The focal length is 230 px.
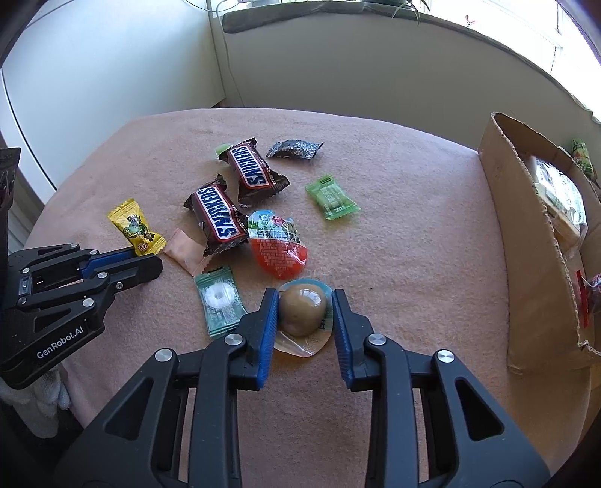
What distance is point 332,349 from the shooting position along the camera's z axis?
109mm

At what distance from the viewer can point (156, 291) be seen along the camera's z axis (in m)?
0.133

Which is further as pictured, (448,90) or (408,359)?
(448,90)

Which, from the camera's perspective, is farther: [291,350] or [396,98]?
[396,98]

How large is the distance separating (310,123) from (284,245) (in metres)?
0.180

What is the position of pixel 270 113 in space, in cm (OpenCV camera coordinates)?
(-4.1, -16.5, 27.4)

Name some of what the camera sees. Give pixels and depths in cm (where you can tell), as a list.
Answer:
- teal mint packet [220,300]: 12.6 cm
- open cardboard box [526,233]
- red-orange pack [278,248]: 13.4 cm
- black packet [295,148]: 20.2 cm
- clear blister pack [302,310]
- green candy [331,197]: 16.7 cm

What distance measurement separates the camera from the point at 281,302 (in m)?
0.114

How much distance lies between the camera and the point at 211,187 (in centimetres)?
16.8

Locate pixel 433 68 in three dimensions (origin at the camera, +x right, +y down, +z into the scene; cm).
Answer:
(33.2, -42.8, 39.6)

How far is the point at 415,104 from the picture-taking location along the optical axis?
49.8 cm

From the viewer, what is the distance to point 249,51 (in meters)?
0.516

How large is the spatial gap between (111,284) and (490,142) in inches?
13.27

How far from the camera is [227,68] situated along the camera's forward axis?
0.577m

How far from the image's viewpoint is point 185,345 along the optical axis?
0.367 feet

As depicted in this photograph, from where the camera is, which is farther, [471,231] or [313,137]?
[313,137]

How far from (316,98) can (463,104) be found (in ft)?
1.395

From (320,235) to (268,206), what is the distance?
49 millimetres
